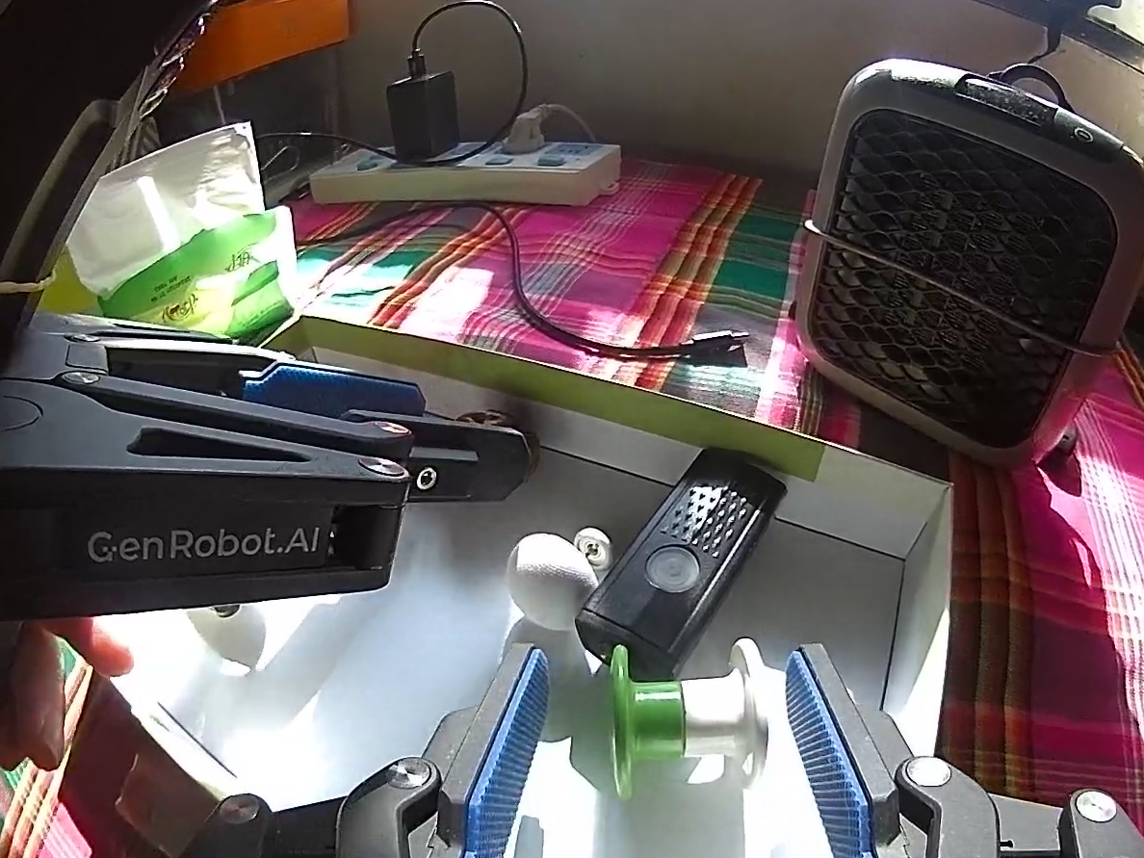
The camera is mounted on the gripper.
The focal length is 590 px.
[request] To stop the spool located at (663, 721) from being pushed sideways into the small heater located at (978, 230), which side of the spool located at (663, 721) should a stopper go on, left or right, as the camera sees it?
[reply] right
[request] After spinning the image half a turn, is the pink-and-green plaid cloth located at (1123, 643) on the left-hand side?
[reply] yes
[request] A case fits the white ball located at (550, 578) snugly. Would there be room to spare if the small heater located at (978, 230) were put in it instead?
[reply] no
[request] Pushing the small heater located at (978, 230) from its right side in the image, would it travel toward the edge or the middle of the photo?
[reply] the middle
